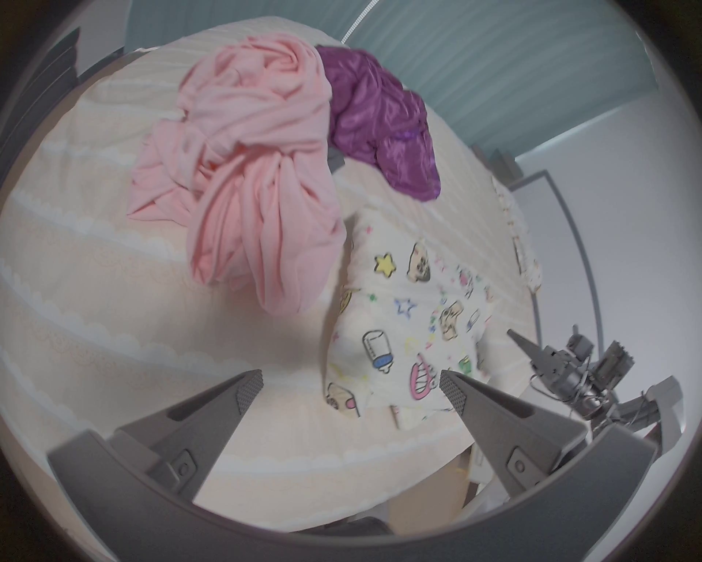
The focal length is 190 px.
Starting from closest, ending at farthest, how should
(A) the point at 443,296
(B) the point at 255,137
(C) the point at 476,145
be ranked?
(B) the point at 255,137
(A) the point at 443,296
(C) the point at 476,145

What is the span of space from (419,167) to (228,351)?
1.220ft

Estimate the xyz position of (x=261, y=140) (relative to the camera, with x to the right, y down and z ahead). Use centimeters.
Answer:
(-5.3, -8.4, 9.1)

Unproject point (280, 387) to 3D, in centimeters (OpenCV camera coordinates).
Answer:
(-5.6, 8.5, 13.5)

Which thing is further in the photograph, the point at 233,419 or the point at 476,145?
the point at 476,145

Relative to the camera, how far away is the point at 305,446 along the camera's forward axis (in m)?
0.13

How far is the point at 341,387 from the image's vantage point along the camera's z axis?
0.14 m

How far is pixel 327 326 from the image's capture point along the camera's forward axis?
17.2 centimetres

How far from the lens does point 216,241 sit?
4.09 inches

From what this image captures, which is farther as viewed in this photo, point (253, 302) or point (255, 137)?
point (253, 302)

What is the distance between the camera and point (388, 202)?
274 millimetres

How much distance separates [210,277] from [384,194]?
0.834 feet

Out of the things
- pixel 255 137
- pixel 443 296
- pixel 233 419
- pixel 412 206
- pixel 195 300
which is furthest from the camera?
pixel 412 206

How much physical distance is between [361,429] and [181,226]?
24.8 cm

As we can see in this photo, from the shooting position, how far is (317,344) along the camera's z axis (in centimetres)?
16.3

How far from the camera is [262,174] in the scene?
0.10m

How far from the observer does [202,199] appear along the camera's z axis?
94 millimetres

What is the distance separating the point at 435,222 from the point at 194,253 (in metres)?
0.38

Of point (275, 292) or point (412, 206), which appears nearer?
point (275, 292)

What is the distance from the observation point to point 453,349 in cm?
21.1

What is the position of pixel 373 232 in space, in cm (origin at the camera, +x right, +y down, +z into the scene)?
(2.2, -4.5, 17.2)

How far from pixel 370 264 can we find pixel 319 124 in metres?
0.12

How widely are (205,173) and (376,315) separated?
0.527 feet
